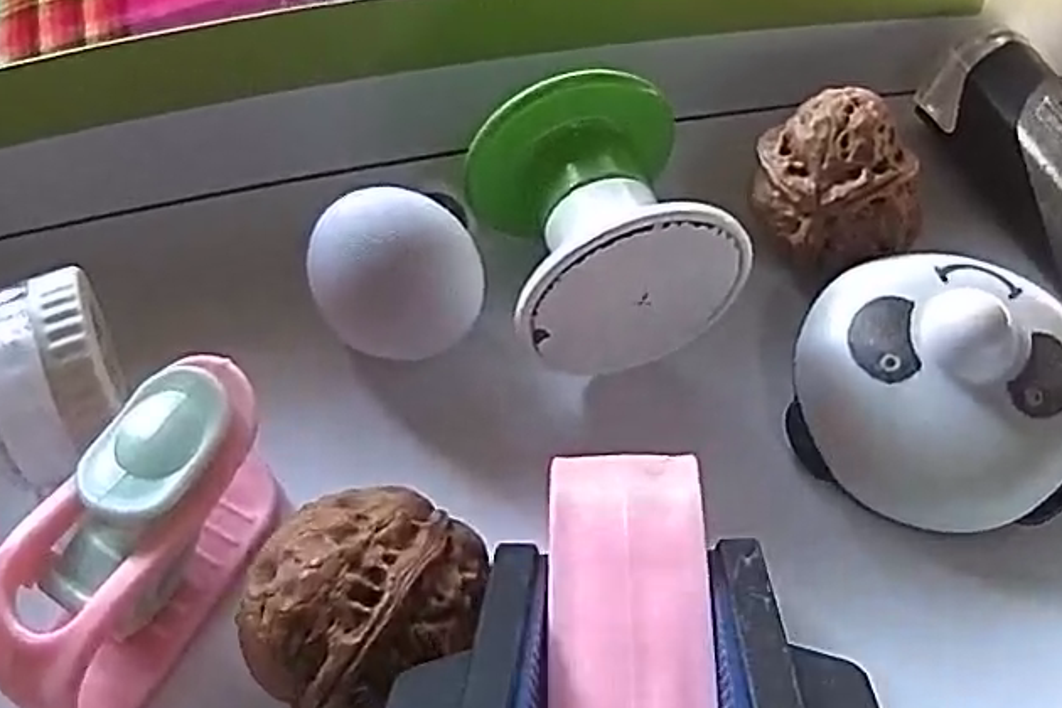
Which horizontal direction does the grey ball take toward the green-and-white spool in this image, right or left?

Right

The pink-and-mint clip at pixel column 127, row 560 needs to end up where the green-and-white spool at pixel column 606, row 241 is; how far left/right, up/down and forward/back should it go by the camera's axes?

Right by 54 mm, up by 36 mm and forward by 23 mm

Judging by the image, which way, down or up, should the walnut go to reach the green-and-white spool?

Up

